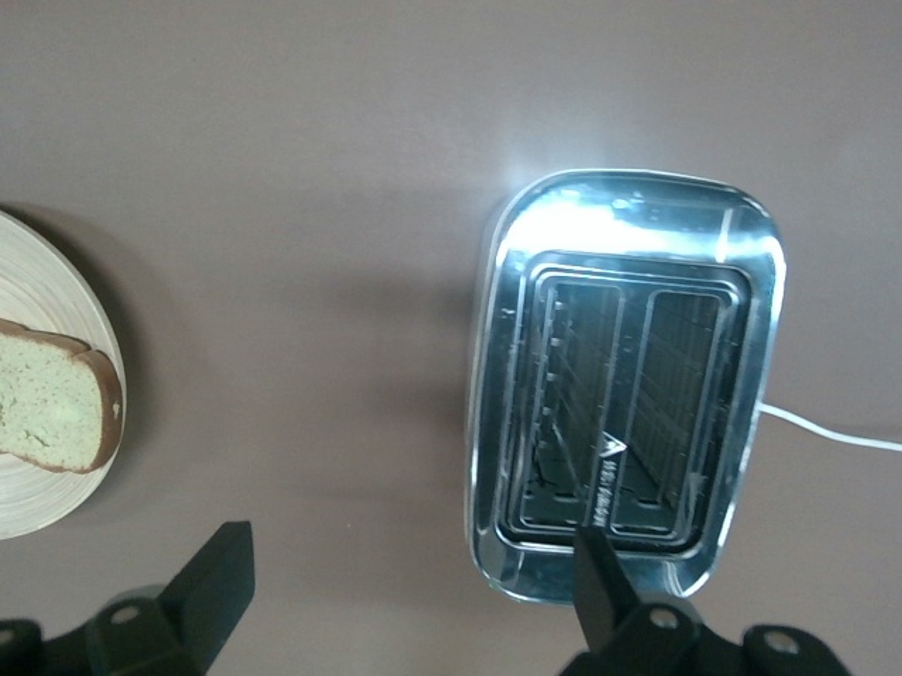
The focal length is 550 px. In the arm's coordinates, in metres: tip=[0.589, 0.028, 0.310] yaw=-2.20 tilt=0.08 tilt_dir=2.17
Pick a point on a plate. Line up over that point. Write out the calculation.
Plate: at (45, 296)
Spot straight below the gripper: (448, 339)
Gap right in the picture ≈ -0.334 m
Gap up in the picture ≈ 0.043 m
Picture right, in the arm's axes = (cos(yaw), sin(yaw)) = (cos(-2.20), sin(-2.20)) = (-0.589, -0.808)
Picture up, in the arm's axes = (-sin(yaw), cos(yaw)) = (0.808, -0.589)
Move = gap right * picture right + gap up * picture up = -0.334 * (-0.589, -0.808) + 0.043 * (0.808, -0.589) = (0.231, 0.245) m
New position = tip + move = (0.589, 0.028) + (0.231, 0.245) = (0.820, 0.273) m
Length of the move = sqrt(0.231^2 + 0.245^2) = 0.337 m
Lined up before moving (within 0.02 m)? 0.337 >= 0.02, so no
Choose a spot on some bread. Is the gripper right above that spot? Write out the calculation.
Bread: at (61, 390)
Spot straight below the gripper: (448, 339)
Gap right in the picture ≈ -0.313 m
Gap up in the picture ≈ -0.032 m
Picture right, in the arm's axes = (cos(yaw), sin(yaw)) = (cos(-2.20), sin(-2.20)) = (-0.589, -0.808)
Picture up, in the arm's axes = (-sin(yaw), cos(yaw)) = (0.808, -0.589)
Move = gap right * picture right + gap up * picture up = -0.313 * (-0.589, -0.808) + (-0.032) * (0.808, -0.589) = (0.159, 0.272) m
New position = tip + move = (0.589, 0.028) + (0.159, 0.272) = (0.748, 0.300) m
Length of the move = sqrt(0.159^2 + 0.272^2) = 0.315 m
Lined up (within 0.02 m)? 0.315 >= 0.02, so no
